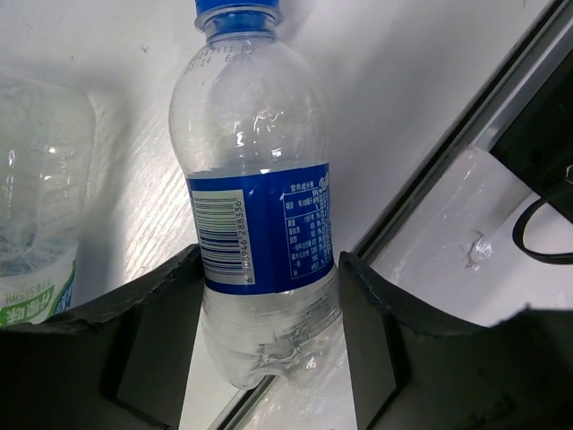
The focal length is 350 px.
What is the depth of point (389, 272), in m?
0.18
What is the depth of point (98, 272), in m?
0.18
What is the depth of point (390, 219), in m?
0.18
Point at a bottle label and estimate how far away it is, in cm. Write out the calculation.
Pixel: (263, 223)
Edge pixels: (198, 239), (329, 225)
Span in the image = sqrt((329 - 198)^2 + (239 - 225)^2) = 132 px
Real span: about 4.8 cm
Distance from the camera = focal length * real span / span in the image = 350 * 4.8 / 132 = 12.7 cm
